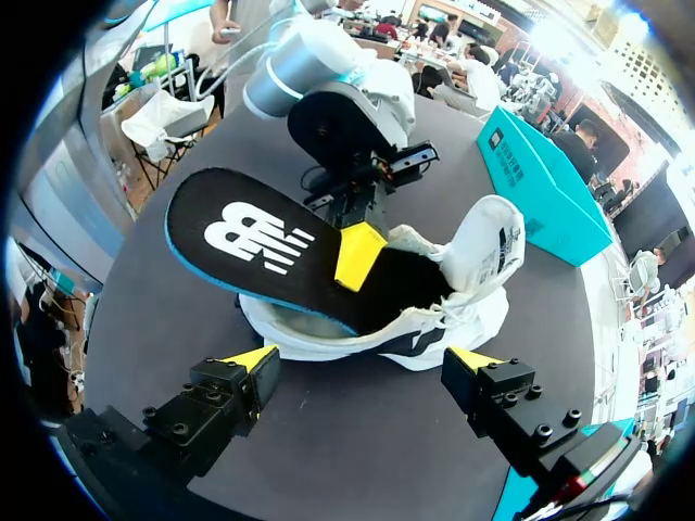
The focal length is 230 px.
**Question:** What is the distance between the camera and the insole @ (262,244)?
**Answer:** 100 millimetres

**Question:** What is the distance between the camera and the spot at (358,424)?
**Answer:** 193 millimetres

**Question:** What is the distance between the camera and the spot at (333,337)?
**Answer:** 161 millimetres

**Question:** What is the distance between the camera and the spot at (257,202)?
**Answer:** 101 millimetres

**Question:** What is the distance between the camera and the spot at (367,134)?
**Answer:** 158 millimetres

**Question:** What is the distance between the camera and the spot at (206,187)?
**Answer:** 81 millimetres

